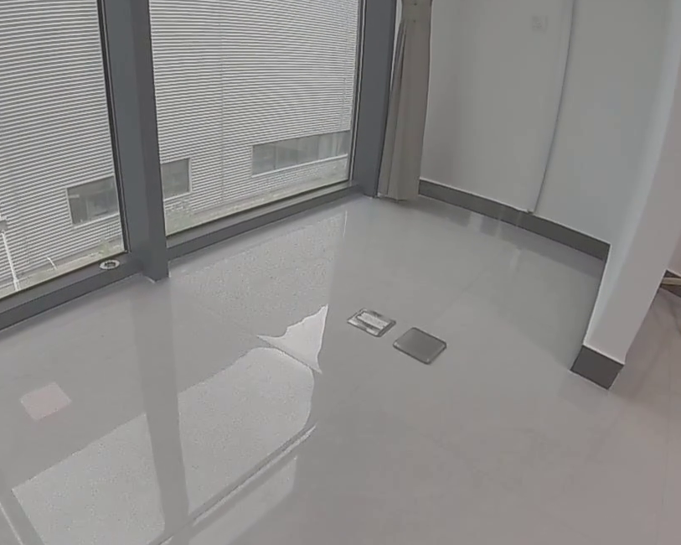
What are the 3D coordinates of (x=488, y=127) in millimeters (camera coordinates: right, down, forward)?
(819, -777, 2399)

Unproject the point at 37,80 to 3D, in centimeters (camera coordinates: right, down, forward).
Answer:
(-81.3, -59.4, 100.6)

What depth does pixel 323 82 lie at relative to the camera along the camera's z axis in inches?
83.06

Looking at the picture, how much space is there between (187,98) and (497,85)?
1.64m

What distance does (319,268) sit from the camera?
165.8 centimetres

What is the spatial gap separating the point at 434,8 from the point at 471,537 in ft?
8.04

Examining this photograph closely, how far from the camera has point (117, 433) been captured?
80.3 centimetres

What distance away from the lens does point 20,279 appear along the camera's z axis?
1.11 metres

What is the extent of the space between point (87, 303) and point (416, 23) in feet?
6.71

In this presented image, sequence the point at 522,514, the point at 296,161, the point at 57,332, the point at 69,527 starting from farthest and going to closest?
the point at 296,161 → the point at 57,332 → the point at 522,514 → the point at 69,527

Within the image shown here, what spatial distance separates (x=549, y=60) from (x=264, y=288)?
6.089 feet

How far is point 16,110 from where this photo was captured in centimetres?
97.6

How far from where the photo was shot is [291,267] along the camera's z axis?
5.396ft

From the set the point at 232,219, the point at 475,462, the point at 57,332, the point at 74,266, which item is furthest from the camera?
the point at 232,219

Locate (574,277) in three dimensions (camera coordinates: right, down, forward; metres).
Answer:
(1.068, -0.002, 1.988)

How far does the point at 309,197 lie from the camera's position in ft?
7.21

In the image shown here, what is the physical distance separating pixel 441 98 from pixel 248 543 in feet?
7.92

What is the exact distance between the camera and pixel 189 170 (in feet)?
5.15

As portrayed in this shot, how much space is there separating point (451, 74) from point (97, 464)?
248.1cm

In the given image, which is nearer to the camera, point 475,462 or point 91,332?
point 475,462

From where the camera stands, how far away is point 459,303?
62.44 inches

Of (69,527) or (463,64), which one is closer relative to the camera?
(69,527)

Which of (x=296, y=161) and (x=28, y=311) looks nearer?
(x=28, y=311)
